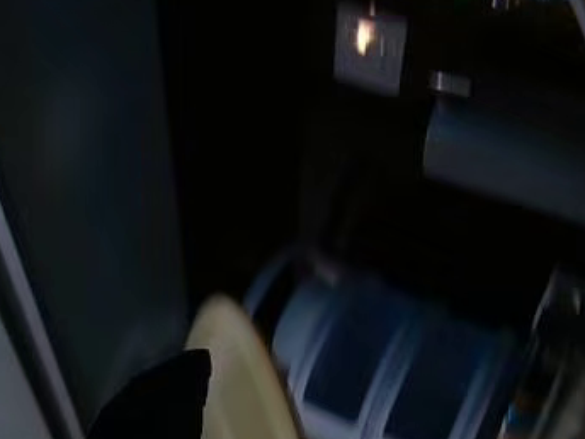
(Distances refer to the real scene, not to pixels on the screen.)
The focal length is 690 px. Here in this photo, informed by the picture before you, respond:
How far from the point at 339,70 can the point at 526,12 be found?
230 mm

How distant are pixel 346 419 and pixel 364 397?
0.036 meters

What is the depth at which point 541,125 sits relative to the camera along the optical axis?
593 millimetres

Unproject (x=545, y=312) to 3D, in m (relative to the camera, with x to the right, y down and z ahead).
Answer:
(0.194, 0.071, 0.509)

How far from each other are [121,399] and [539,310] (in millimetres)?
475

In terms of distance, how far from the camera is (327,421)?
0.778m

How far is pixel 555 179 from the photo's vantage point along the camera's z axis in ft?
1.955

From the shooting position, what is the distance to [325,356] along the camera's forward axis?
78.5cm

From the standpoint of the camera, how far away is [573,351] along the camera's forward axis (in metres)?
0.485

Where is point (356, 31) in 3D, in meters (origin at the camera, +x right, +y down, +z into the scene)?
(0.068, -0.198, 0.739)

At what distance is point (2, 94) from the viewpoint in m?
0.531

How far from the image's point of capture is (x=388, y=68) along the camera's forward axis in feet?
2.443

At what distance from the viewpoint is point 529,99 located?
1.980 feet

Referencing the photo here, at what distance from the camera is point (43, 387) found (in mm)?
685

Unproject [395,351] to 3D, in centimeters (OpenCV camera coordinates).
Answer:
(11.6, 14.9, 76.3)
